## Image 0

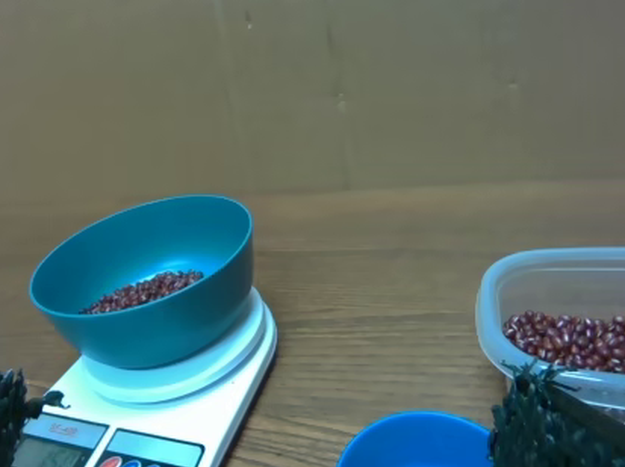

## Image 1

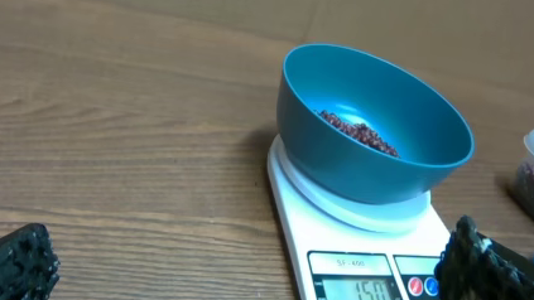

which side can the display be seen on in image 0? Left.
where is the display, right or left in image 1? Right.
